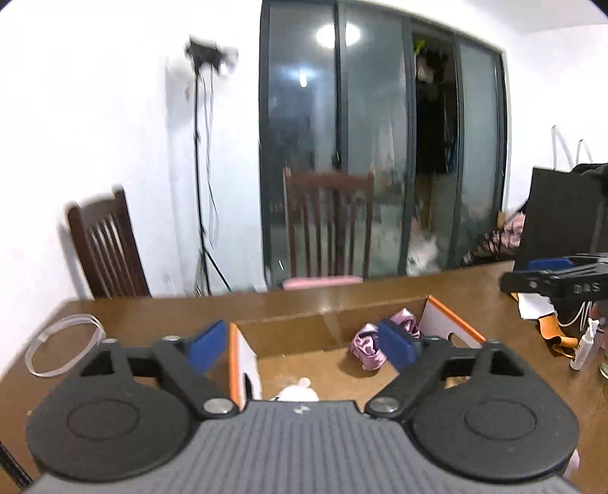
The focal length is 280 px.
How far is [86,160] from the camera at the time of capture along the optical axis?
65.7 cm

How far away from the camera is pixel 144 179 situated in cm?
119.7

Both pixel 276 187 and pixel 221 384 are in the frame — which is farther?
pixel 276 187

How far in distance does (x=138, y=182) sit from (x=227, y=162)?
0.672 metres

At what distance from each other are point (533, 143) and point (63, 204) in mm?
3186

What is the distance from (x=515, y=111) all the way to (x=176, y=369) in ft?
10.088

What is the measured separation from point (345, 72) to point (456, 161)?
1215mm

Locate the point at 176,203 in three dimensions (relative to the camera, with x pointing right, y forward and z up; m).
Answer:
(-0.820, 1.704, 0.335)

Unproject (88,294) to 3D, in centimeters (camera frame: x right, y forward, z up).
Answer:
(-61.8, 64.4, -11.4)

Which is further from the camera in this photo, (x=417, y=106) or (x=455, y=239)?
(x=455, y=239)

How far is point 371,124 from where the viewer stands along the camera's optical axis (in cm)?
192.4

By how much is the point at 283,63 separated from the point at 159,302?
1.818m

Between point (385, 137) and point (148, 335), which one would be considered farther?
point (385, 137)

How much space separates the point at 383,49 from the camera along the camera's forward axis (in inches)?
67.48

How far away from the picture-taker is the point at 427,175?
221.7 cm

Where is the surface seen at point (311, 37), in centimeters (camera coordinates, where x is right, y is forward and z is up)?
(6.0, 161.7, 156.4)

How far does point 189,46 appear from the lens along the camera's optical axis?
1.197 m

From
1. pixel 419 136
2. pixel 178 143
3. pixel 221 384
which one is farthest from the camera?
pixel 419 136

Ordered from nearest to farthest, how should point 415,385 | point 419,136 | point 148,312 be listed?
1. point 415,385
2. point 148,312
3. point 419,136

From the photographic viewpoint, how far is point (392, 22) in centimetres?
162.1

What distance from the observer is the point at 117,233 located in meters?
0.841

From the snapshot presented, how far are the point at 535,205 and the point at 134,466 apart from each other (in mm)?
820

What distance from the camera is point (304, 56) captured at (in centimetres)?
166.7
